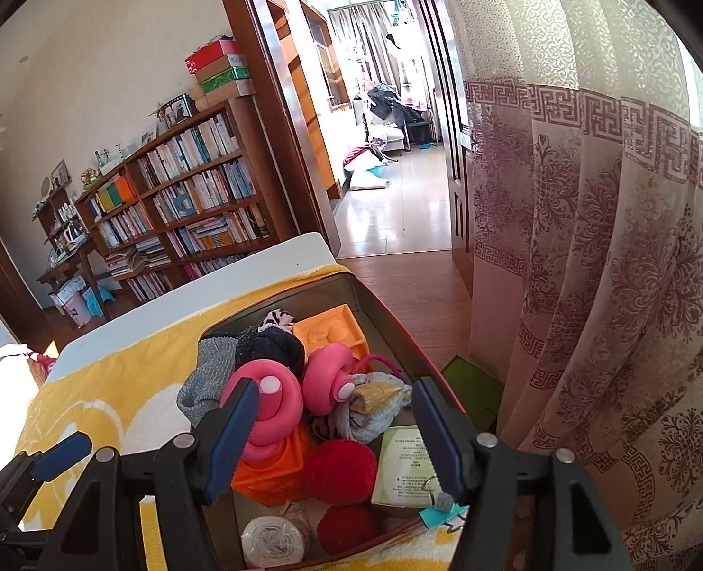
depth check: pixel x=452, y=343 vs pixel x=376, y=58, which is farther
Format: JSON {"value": "pixel x=376, y=58"}
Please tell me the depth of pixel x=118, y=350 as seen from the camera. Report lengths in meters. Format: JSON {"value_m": 0.40}
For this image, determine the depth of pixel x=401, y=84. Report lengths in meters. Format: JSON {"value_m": 3.38}
